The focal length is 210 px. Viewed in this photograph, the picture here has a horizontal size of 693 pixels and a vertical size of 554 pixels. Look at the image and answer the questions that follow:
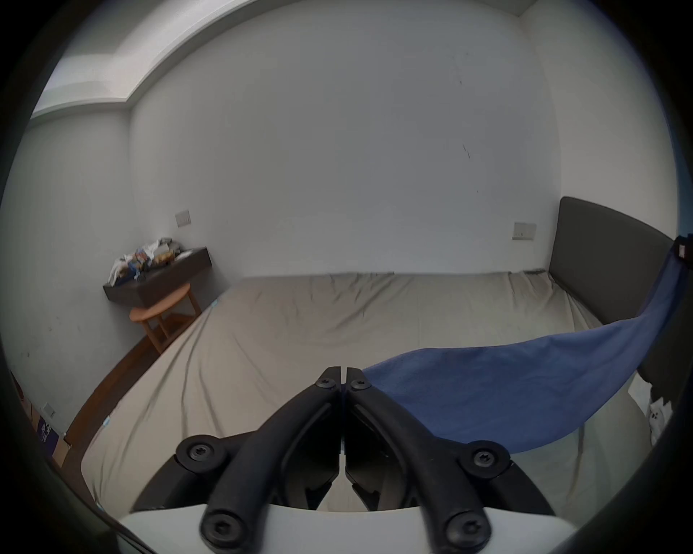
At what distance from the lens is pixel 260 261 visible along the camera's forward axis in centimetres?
119.4

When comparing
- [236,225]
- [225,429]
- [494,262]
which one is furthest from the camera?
[236,225]

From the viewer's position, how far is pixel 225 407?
43.6 centimetres

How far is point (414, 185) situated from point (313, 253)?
0.64 metres

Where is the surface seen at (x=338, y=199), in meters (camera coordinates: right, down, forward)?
(-0.041, -0.391, 0.969)

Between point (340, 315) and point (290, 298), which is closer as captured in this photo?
point (340, 315)

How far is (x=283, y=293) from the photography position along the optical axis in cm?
101.3

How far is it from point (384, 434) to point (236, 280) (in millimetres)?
1462

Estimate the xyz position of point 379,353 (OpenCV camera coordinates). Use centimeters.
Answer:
(10.0, 23.5, 60.8)

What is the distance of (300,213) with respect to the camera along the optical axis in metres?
1.03

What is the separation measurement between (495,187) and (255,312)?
1.33 metres

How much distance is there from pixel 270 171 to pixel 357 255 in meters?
0.65

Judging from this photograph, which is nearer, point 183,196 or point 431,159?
point 431,159

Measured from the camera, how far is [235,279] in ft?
4.25

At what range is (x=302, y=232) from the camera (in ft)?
3.52

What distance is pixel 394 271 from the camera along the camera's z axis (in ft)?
3.58

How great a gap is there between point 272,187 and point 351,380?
1.11 m

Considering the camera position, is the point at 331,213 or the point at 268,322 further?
the point at 331,213

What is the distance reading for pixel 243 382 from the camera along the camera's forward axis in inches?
20.59

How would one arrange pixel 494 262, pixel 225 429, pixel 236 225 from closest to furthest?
pixel 225 429 → pixel 494 262 → pixel 236 225

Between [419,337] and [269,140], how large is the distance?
45.13 inches

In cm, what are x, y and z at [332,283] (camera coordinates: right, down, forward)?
(-7.4, 2.7, 105.4)

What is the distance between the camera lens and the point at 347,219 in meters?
1.01
